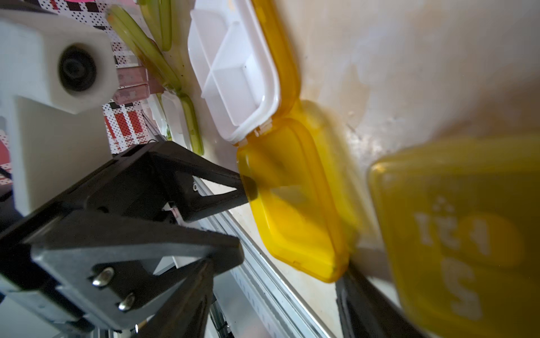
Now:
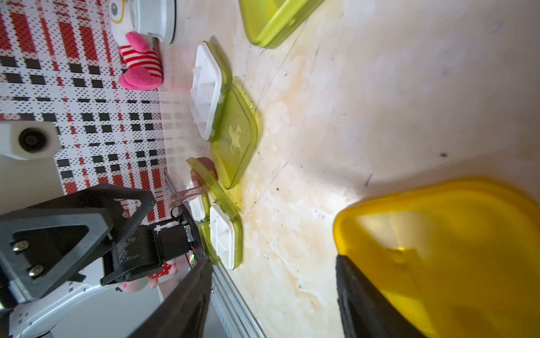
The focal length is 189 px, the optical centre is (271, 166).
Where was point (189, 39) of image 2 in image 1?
out of view
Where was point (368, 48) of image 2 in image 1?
out of view
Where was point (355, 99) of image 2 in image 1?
out of view
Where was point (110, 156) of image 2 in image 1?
hidden
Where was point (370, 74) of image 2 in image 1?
out of view
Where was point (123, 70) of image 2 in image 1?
out of view
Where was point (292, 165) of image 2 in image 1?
out of view
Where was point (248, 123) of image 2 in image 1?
out of view
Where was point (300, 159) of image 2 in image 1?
out of view
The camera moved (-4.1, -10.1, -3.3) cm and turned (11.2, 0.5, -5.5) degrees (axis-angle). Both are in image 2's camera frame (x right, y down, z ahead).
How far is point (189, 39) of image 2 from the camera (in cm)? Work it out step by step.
Match in image 1: out of view, so can't triangulate
Depth ≈ 28.4 cm
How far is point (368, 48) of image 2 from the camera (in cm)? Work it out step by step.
Match in image 1: out of view, so can't triangulate
Depth ≈ 9.3 cm
